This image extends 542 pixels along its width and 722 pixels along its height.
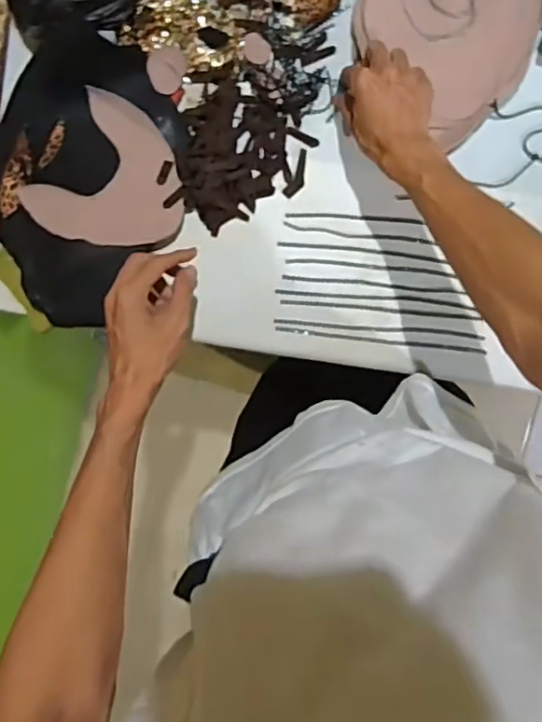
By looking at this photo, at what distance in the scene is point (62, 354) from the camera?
116.9 cm

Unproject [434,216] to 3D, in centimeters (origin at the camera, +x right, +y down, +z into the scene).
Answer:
(13.6, -12.3, 47.9)

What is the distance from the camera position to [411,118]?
536 millimetres

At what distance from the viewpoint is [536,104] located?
2.009 ft

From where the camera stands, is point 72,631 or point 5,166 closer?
point 72,631

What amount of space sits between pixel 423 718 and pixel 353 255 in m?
0.504

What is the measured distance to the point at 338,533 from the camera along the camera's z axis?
380 millimetres

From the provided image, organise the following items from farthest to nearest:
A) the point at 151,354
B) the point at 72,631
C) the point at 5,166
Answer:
the point at 5,166 → the point at 151,354 → the point at 72,631

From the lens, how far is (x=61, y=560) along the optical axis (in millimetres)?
465

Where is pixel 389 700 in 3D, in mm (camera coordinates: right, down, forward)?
(46, 126, 255)

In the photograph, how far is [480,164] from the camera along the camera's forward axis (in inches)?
24.80

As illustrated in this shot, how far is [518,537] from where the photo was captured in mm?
313

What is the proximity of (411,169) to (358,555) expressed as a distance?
1.061 feet

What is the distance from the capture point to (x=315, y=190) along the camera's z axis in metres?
0.661

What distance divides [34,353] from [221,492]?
0.617 m

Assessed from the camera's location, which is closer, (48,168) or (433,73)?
(433,73)

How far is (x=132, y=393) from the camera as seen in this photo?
529mm

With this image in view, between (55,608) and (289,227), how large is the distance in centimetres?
42.1

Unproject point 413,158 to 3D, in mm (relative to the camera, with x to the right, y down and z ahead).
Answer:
(129, -185, 511)

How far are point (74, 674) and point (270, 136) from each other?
515mm

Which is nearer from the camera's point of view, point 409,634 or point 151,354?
point 409,634

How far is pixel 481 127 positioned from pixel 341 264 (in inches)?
8.57

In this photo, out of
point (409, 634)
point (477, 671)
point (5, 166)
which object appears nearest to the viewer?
point (477, 671)
